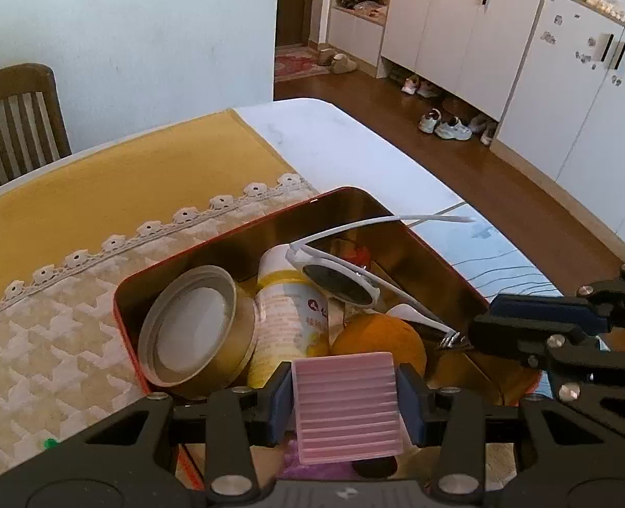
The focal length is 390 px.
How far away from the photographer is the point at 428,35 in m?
1.914

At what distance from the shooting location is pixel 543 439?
0.064 meters

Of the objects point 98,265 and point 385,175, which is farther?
point 385,175

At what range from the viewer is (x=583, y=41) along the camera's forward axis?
3.888 feet

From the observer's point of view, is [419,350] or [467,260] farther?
[467,260]

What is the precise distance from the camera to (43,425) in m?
0.197

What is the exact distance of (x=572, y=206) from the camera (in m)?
1.573

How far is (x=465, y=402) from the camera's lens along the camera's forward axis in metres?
0.088

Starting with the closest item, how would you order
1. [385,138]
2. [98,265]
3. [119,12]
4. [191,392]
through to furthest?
[191,392], [98,265], [119,12], [385,138]

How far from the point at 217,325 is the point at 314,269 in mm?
61

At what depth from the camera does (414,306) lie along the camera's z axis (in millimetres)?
227

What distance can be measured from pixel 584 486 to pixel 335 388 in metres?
0.102

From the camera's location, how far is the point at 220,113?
0.461m

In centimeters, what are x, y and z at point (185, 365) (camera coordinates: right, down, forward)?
(-6.8, 5.8, 19.1)

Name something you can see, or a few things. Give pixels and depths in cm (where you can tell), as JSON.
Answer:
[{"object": "bench", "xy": [40, 348], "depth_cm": 23.4}, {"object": "orange ball", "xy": [375, 343]}, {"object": "pink ribbed block", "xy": [345, 408], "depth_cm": 13.5}, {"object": "patterned cloth", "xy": [14, 358]}, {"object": "gold tape roll", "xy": [194, 328], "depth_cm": 20.5}, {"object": "red tin", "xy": [128, 328]}]

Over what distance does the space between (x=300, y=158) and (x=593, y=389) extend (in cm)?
36.3

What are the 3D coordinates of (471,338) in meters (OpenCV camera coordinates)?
(0.070, 0.037, 0.158)

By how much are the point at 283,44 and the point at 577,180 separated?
228.6cm
